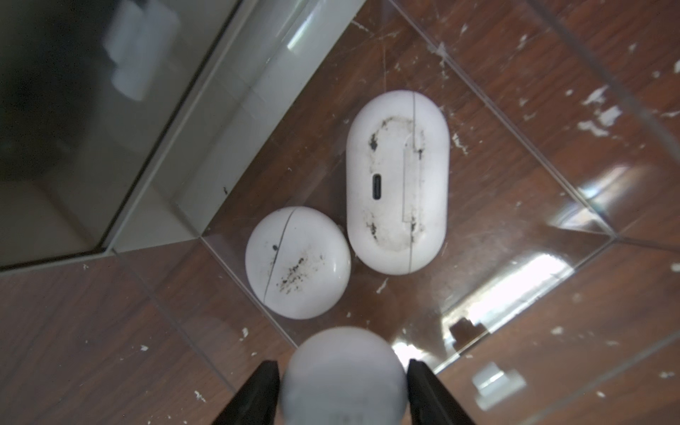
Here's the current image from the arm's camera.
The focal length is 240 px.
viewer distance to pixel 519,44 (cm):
9.9
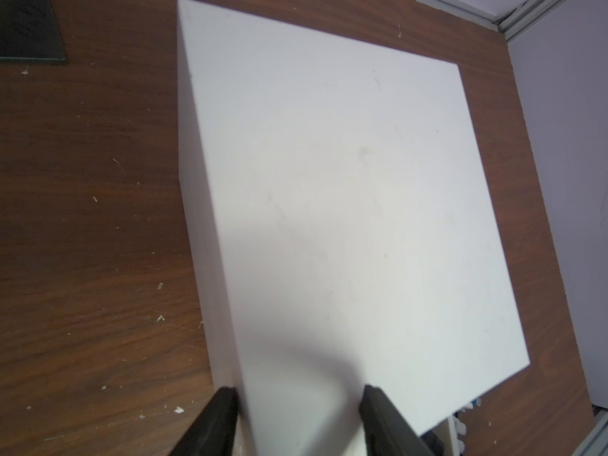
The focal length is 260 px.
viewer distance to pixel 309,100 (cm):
10.7
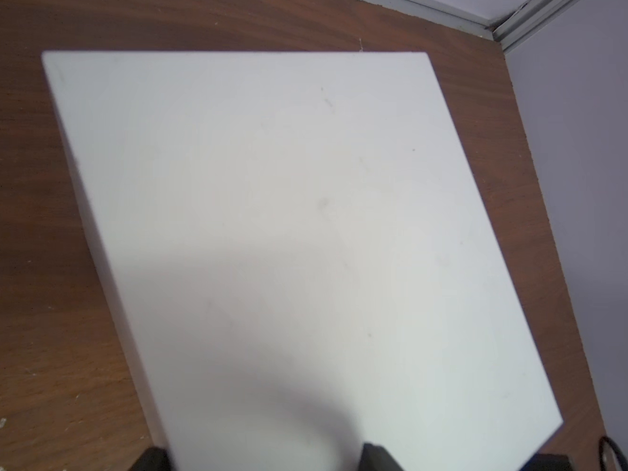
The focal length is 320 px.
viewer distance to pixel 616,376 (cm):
51.8
